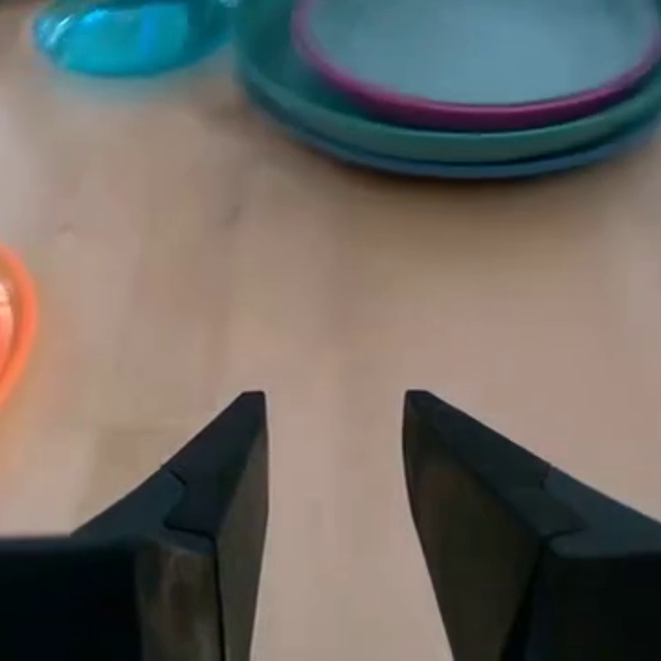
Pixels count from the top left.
With the camera turning leftward, would whatever is at the centre of the current view leave the shot later or earlier than the blue plate at (616, 145)?
Answer: later
Is the left half of the image free of the part of the blue plate at (616, 145)?
Answer: yes
